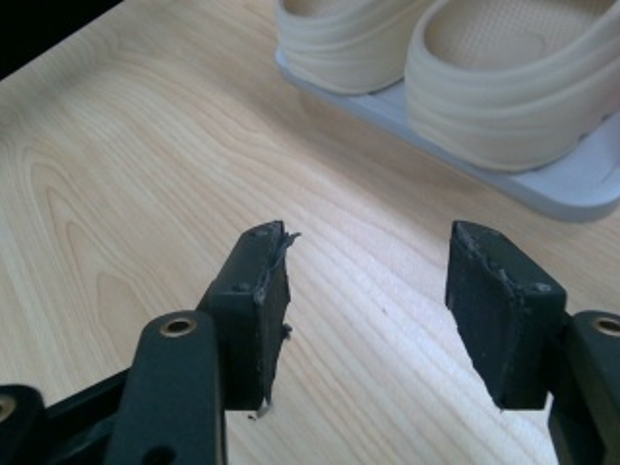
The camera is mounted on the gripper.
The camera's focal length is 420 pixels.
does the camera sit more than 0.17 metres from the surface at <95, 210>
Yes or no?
yes
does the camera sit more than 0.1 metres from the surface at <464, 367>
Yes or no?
yes
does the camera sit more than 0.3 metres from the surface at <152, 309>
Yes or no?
no
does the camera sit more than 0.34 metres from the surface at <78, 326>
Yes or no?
no
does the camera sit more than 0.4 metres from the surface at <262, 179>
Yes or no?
no
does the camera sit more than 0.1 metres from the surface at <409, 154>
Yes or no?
yes
